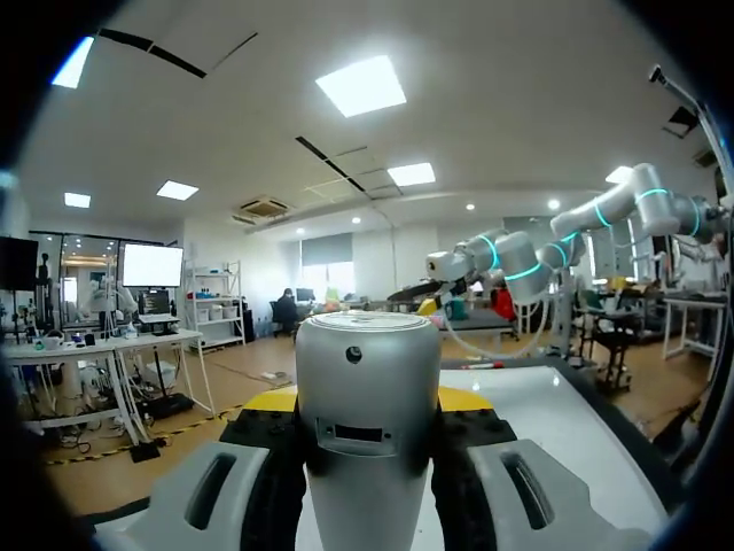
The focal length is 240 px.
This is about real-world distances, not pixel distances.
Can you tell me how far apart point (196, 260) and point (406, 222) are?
4424 millimetres

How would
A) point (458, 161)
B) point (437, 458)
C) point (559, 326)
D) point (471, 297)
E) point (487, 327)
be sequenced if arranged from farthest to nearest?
1. point (471, 297)
2. point (458, 161)
3. point (559, 326)
4. point (487, 327)
5. point (437, 458)

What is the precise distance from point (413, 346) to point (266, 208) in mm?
4561

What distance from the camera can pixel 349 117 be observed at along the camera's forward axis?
1.92 m

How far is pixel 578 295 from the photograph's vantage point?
3.27m

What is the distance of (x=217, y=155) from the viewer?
2096mm

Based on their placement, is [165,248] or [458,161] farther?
[458,161]

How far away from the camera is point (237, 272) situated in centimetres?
447.7

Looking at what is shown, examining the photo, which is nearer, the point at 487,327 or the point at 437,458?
the point at 437,458

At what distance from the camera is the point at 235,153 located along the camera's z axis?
2163 millimetres

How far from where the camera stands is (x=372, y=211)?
14.587 feet

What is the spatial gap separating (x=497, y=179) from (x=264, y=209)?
403.2cm

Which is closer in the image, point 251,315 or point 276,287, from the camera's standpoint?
point 251,315

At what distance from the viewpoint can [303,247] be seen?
5.68 m

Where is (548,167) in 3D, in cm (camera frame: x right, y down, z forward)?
(255.8, -169.7, 252.9)

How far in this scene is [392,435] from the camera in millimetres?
70

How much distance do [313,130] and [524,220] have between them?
4454 millimetres

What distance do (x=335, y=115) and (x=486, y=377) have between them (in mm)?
2338

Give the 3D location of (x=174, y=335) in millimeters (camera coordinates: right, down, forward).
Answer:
(-1502, 394, 1362)

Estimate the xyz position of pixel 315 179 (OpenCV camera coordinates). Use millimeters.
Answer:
(-816, -1504, 3215)

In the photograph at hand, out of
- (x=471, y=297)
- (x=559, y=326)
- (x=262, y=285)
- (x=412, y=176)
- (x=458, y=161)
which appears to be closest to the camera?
(x=559, y=326)

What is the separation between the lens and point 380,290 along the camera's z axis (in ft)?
17.10

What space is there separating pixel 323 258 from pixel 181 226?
332.3 cm
